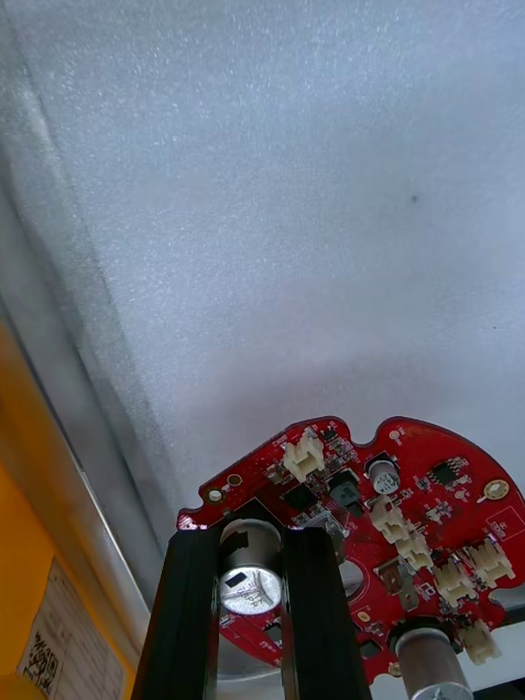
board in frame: 1
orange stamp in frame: 0
